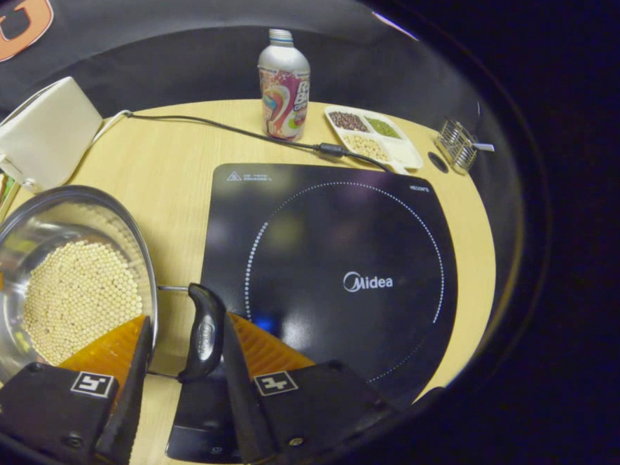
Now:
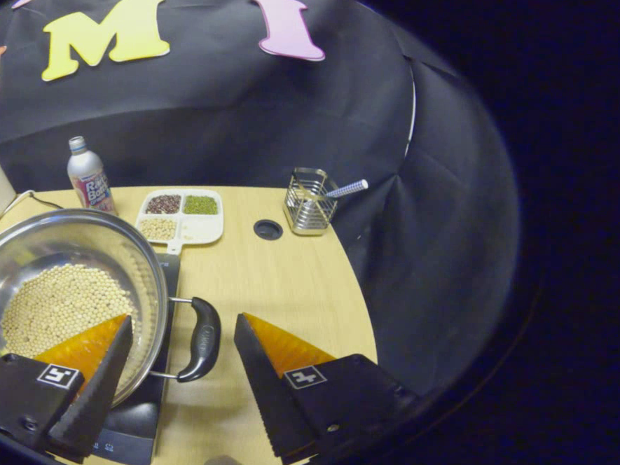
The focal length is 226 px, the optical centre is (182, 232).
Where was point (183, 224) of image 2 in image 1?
[385, 145]
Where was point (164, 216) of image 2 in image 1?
[362, 134]
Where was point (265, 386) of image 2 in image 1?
on the gripper
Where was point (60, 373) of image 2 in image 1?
on the gripper
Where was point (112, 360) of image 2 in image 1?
on the gripper
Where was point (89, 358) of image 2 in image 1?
on the gripper
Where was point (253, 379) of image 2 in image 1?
on the gripper
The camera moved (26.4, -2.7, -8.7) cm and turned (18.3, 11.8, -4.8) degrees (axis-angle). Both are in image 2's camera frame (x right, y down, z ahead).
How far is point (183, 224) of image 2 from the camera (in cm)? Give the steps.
Match in image 1: (385, 145)
Lens distortion: too large to triangulate
Depth by eye ≈ 38.5 cm
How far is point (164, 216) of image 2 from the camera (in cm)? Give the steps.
Match in image 1: (362, 134)
Lens distortion: too large to triangulate
Depth by eye ≈ 40.7 cm
